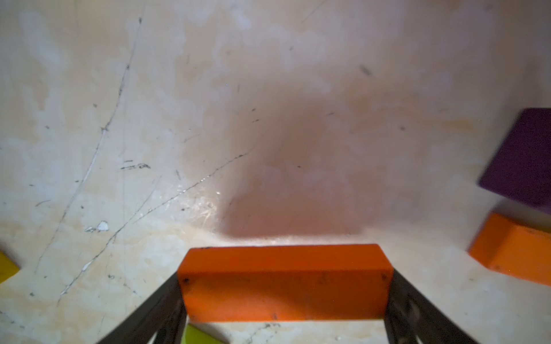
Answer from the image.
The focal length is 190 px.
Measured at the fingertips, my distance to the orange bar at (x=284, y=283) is 1.2 cm.
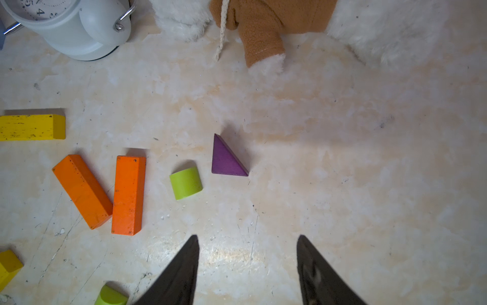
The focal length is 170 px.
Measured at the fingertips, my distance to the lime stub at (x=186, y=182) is 13.5 cm.
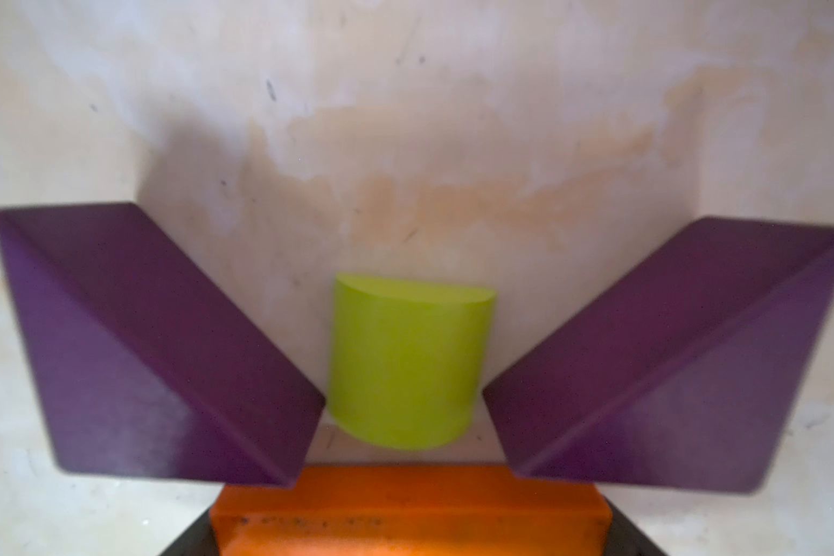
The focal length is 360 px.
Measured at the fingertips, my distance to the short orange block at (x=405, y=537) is 1.6 cm.
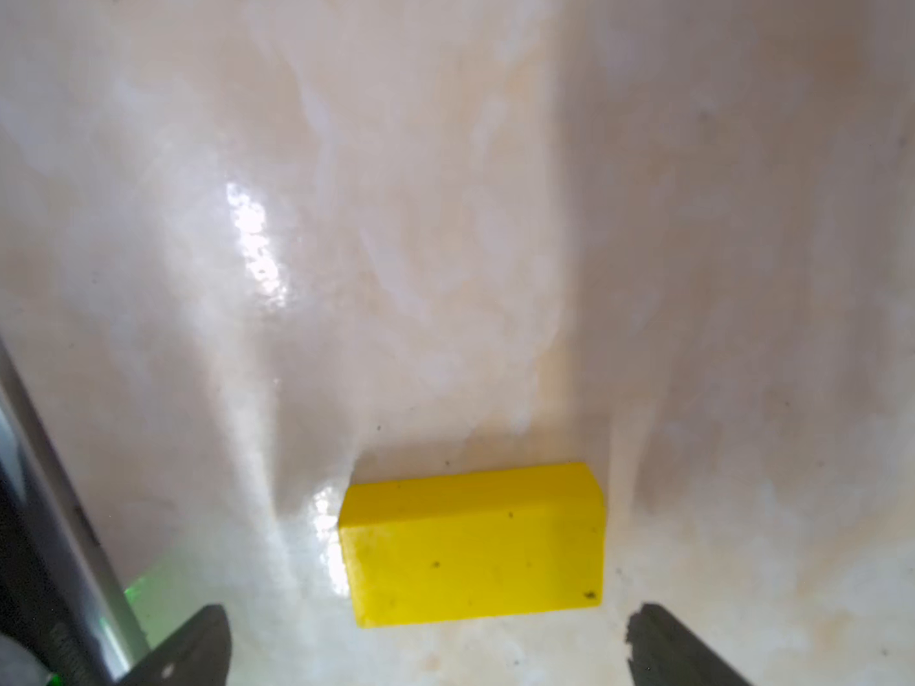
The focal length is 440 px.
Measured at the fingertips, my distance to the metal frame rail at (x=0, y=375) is 11.4 cm.
